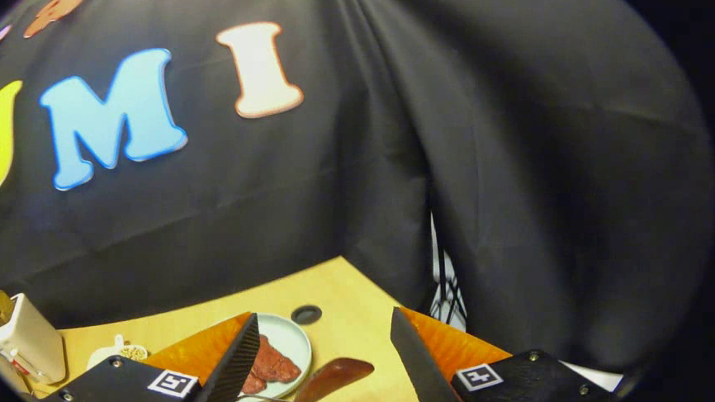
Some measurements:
From this vantage point, how far off is the spot at (200, 282)? (Unit: cm)
approx. 54.1 centimeters
Give me the range from the camera to the spot at (464, 267). (Unit: cm)
approx. 61.5 centimeters
camera to the spot at (239, 161) distance pls
(Unit: cm)
approx. 57.3 centimeters
How much farther from the camera is the spot at (512, 312) than the spot at (222, 365)? (Unit: cm)
approx. 45.7 centimeters
How far off is the spot at (391, 97) from whoever took this picture? (Unit: cm)
approx. 69.1 centimeters
Find the distance between the spot at (239, 161) and the spot at (512, 312). (Unit: cm)
approx. 78.4 centimeters
Give the depth of the spot at (399, 100) relative to the camera. (Unit: cm)
approx. 68.7 centimeters
